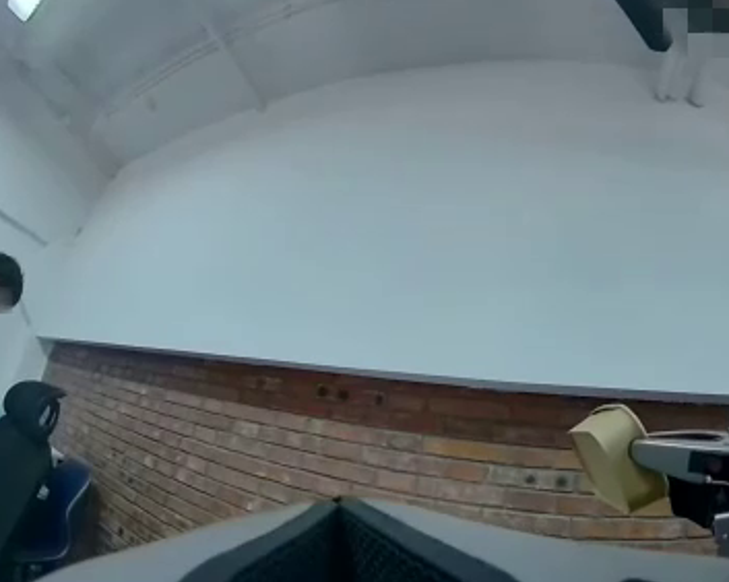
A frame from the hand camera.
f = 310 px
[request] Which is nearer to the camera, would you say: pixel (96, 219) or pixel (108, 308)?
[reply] Between pixel (96, 219) and pixel (108, 308), the lens is nearest to pixel (108, 308).
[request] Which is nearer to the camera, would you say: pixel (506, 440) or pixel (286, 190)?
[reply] Between pixel (506, 440) and pixel (286, 190), the lens is nearest to pixel (506, 440).
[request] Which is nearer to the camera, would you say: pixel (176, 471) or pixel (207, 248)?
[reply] Between pixel (176, 471) and pixel (207, 248), the lens is nearest to pixel (176, 471).
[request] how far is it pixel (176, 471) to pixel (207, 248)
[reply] The vector from pixel (176, 471) to pixel (207, 248) has a length of 1.0m.
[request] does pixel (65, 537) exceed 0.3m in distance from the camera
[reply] Yes.
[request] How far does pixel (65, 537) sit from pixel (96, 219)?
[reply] The vector from pixel (96, 219) to pixel (65, 537) has a length of 2.4m.
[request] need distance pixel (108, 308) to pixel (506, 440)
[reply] In the real scene, pixel (108, 308) and pixel (506, 440) are separated by 1.9m, point to point.
